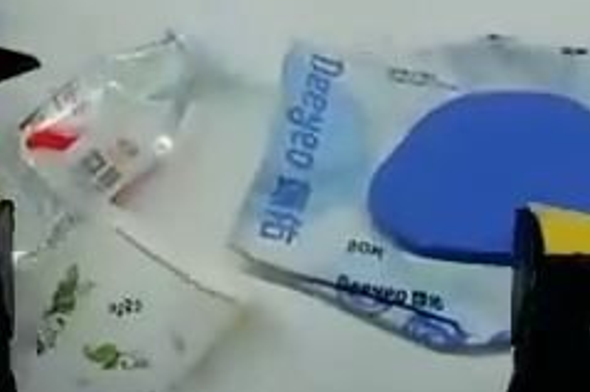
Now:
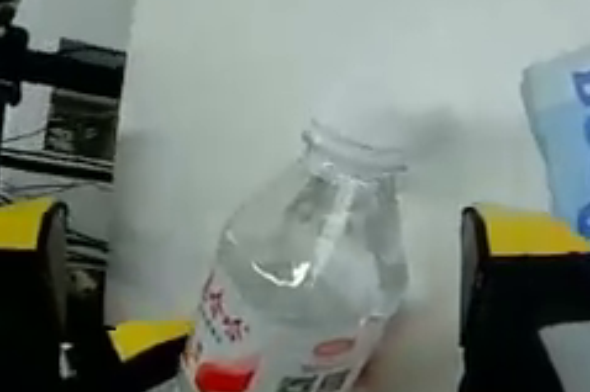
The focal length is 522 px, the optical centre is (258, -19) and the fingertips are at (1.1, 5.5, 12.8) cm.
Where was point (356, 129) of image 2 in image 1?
[200, 37]
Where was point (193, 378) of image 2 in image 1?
[25, 139]
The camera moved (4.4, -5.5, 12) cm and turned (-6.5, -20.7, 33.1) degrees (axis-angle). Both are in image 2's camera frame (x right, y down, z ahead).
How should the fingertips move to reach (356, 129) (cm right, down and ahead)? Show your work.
Same point in image 1: (200, 37)
Lens distortion: small
Corrected for the turn = (200, 37) rotated by (6.5, 20.7, -33.1) degrees = (406, -50)
Parallax in y = -50 - 129 = -179 px
Pixels from centre = -50 - (-19) = -31 px
Depth = (focal length × move down - pixels from centre × move ahead) / parallax = (522 × (-5.5) - (-31) × 12) / (-179) = (-2871 - (-372)) / (-179) = -2499 / (-179) = 14.0 cm
Right of the camera = (x - centre x) × depth / focal length = (356 - 258) × 14.0 / 522 = 2.6 cm
Down from the camera = (y - centre y) × depth / focal length = (129 - (-19)) × 14.0 / 522 = 4.0 cm
Offset = (right, down, depth) - fingertips = (2.6, 4.0, 14.0) - (1.1, 5.5, 12.8) = (1.5, -1.5, 1.2) cm
Would the fingertips close on that exact spot? maybe
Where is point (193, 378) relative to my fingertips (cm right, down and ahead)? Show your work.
Same point in image 1: (25, 139)
Lens distortion: too large to triangulate
Depth by eye ≈ 13.3 cm
Right of the camera ≈ -2.1 cm
Down from the camera ≈ 13.0 cm
Offset = (right, down, depth) - fingertips = (-2.1, 13.0, 13.3) - (1.1, 5.5, 12.8) = (-3.2, 7.5, 0.5) cm
Would the fingertips close on that exact spot? no
